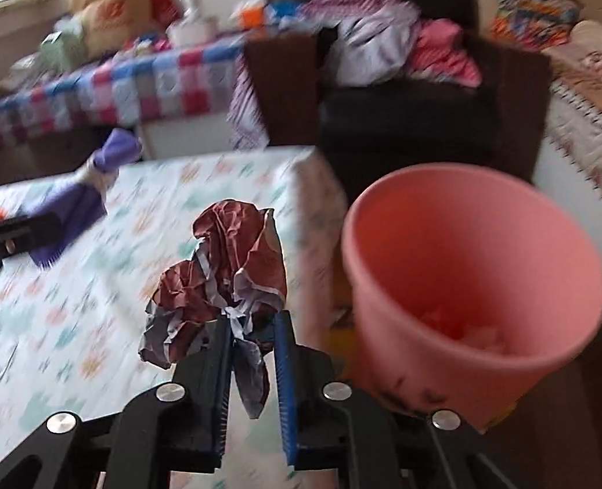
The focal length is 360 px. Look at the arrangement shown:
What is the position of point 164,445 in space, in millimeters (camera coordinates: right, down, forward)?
(-27, 42, 61)

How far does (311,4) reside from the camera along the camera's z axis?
3.610ft

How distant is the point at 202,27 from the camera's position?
0.987 meters

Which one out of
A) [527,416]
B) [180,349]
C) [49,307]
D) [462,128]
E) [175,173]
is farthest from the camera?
[462,128]

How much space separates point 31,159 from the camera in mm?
1078

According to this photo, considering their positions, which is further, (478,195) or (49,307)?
(478,195)

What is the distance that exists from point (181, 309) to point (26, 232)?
9.2cm

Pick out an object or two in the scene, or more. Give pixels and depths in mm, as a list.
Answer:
- crumpled red-and-white paper wad [224, 273]: 140 mm
- pink bin [471, 279]: 371 mm

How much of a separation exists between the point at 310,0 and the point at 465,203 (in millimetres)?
1155

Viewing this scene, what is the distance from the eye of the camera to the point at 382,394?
0.278 m

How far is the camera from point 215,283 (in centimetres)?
13.7

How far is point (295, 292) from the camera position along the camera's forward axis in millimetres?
259

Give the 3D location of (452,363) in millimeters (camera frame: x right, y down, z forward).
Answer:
(88, 68, 185)

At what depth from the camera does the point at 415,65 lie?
986 millimetres

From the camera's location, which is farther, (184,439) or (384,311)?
(384,311)

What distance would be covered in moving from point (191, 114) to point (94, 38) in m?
0.648

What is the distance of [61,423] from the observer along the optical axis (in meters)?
0.057

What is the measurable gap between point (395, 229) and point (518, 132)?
903mm
